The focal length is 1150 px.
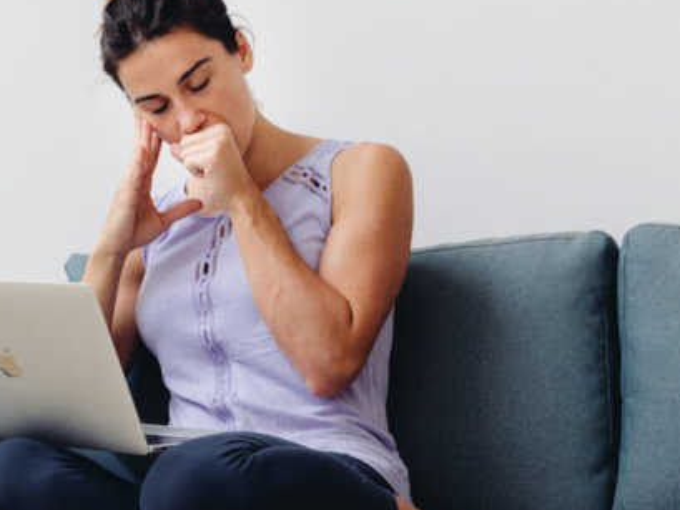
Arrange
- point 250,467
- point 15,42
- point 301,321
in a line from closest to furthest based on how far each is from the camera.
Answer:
point 250,467
point 301,321
point 15,42

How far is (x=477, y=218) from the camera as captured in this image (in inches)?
75.3

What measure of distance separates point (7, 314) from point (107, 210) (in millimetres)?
846

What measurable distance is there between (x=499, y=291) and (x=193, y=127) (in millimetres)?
475

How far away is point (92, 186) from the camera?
212cm

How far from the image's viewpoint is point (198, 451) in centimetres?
120

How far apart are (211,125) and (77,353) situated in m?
0.43

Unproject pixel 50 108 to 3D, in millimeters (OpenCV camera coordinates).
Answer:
(-547, -277, 2138)

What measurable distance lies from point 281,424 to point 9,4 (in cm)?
112

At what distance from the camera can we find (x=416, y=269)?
5.44 feet

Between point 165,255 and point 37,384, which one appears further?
point 165,255

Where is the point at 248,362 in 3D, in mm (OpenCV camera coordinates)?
(-121, 143, 1513)

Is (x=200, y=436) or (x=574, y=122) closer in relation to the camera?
(x=200, y=436)

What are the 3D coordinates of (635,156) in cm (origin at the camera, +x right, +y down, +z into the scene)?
(47, -16, 184)

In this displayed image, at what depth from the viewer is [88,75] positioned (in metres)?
2.12

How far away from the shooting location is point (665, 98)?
5.98 ft

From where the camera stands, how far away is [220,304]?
1.54m

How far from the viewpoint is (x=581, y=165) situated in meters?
1.86

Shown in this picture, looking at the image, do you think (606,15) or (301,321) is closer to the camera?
(301,321)

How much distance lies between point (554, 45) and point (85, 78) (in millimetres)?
858

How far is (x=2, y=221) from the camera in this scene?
216 centimetres

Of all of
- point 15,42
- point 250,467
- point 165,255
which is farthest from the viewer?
point 15,42

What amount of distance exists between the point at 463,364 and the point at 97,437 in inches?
20.7
